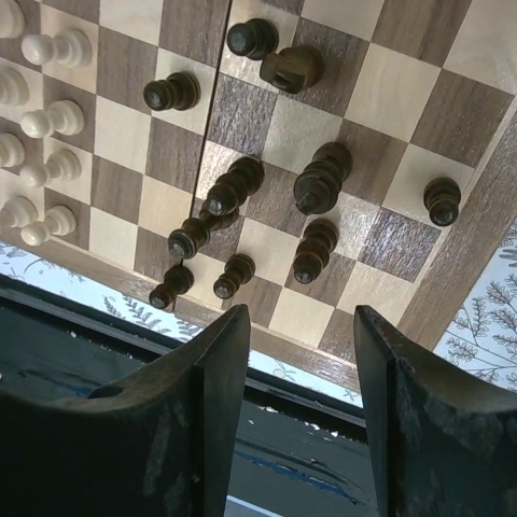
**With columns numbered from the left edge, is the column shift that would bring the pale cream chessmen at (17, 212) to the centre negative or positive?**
Positive

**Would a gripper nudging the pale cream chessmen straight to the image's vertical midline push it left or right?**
Right

